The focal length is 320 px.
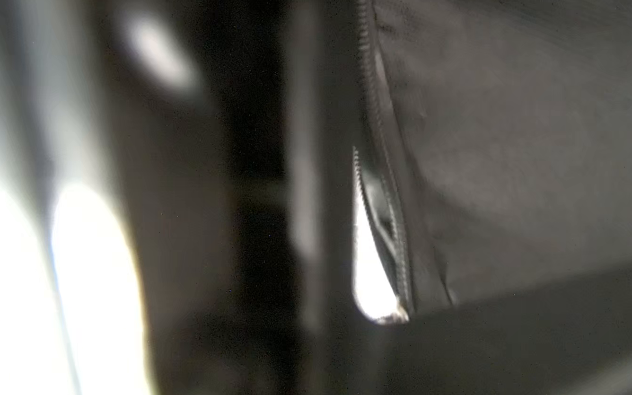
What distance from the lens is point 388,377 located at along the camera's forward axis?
0.083 m

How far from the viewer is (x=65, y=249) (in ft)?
0.511

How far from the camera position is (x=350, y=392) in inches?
3.23

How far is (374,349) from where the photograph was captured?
9.0 centimetres

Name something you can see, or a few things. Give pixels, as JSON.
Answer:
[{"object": "open zipper", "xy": [384, 163]}]
